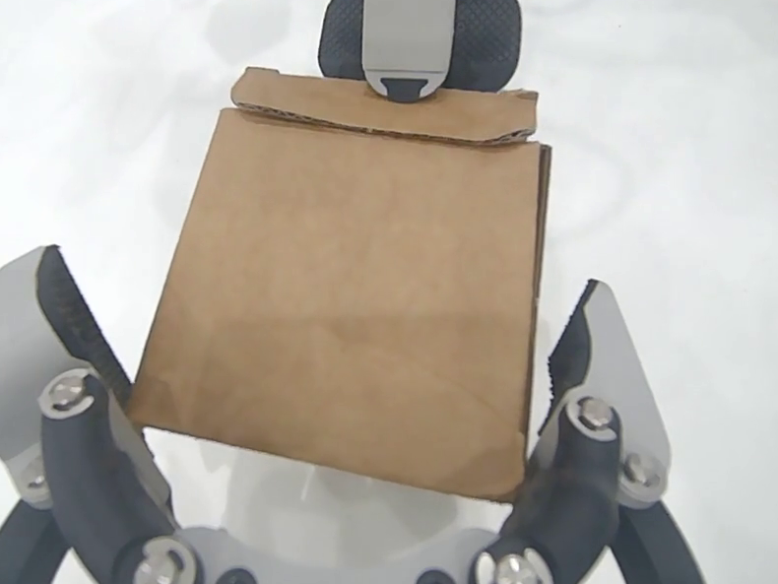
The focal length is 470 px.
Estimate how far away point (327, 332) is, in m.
0.100
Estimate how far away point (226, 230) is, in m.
0.111
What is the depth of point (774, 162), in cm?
18.7
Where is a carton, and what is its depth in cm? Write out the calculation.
Location: (351, 207)
Endpoints: (324, 465), (365, 86)
Apparent size = √((365 - 324)² + (465 - 86)²) = 381 px
Actual size ≈ 8.8 cm
Depth = focal length · actual size / apparent size = 470 · 8.8 / 381 = 10.9 cm
